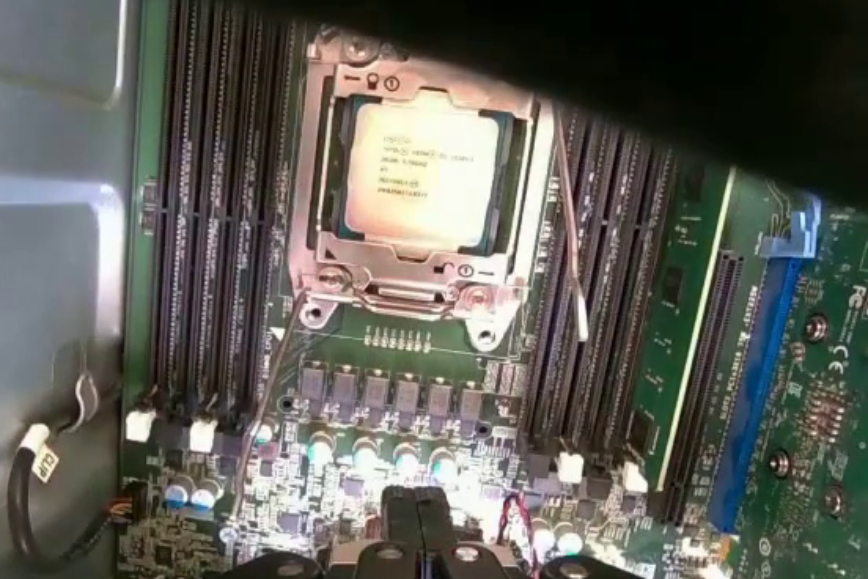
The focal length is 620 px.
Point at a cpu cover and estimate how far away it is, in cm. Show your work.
Pixel: (408, 290)
Endpoints: (299, 176), (545, 210)
Size in pixels = sqrt((545 - 299)^2 + (210 - 176)^2) = 248 px
Real size: about 7.7 cm
Distance = focal length * real size / size in pixels = 620 * 7.7 / 248 = 19.2 cm
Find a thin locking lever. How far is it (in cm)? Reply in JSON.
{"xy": [570, 243], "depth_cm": 19.2}
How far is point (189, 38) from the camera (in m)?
0.185
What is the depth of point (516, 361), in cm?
20.2
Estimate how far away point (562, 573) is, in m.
0.110
